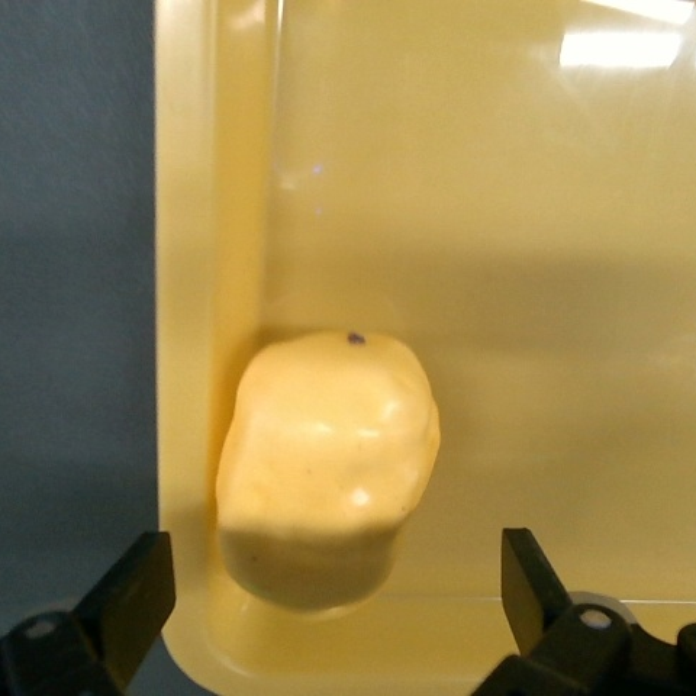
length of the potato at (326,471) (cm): 8.1
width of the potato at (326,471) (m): 0.056
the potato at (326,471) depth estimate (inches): 5.5
